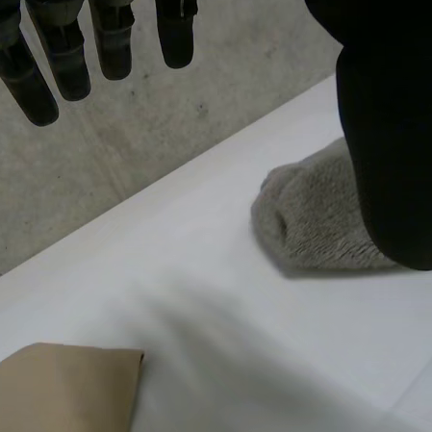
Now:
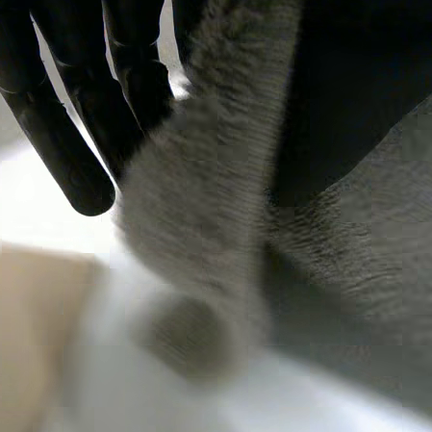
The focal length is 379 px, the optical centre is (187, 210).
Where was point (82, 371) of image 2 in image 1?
out of view
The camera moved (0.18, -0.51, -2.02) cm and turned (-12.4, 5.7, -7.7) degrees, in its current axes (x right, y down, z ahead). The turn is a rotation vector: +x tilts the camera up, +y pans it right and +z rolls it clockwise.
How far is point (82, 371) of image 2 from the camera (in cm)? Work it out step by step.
In image 1: out of view, so can't triangulate
Estimated depth ~ 19.0 cm
